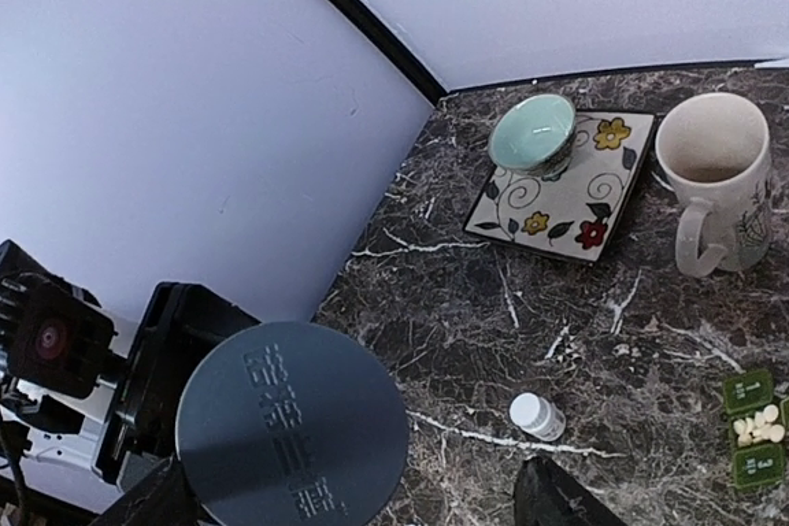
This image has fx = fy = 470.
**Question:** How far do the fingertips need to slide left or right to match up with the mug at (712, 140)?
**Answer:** right 0.290 meters

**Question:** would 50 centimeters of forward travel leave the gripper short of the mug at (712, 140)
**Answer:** nope

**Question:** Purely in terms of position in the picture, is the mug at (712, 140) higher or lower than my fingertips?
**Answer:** higher

